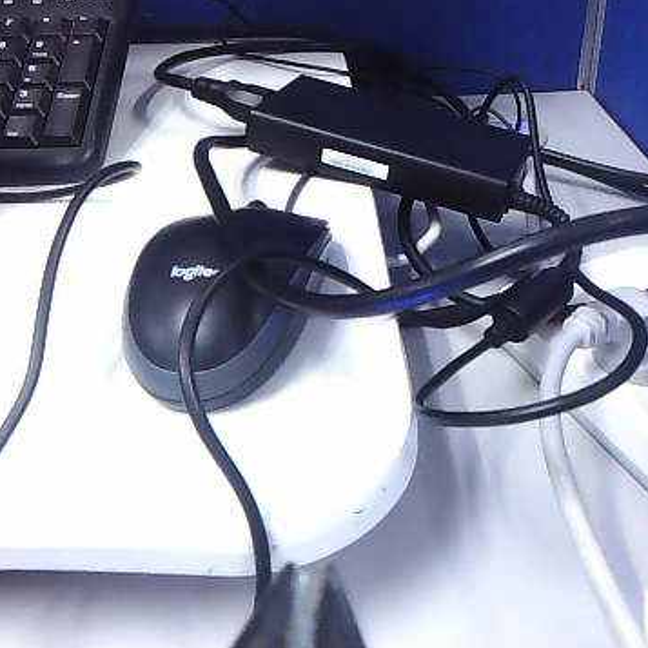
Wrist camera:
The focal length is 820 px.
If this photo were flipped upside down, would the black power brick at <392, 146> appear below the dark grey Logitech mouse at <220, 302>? yes
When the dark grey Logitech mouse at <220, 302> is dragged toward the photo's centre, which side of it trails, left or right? left
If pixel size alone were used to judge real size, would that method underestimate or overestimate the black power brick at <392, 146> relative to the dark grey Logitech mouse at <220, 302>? underestimate
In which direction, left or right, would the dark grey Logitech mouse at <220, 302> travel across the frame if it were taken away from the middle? left
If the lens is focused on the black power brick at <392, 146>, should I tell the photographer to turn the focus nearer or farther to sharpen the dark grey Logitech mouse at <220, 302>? nearer
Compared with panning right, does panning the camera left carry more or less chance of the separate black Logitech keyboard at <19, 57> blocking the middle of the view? more
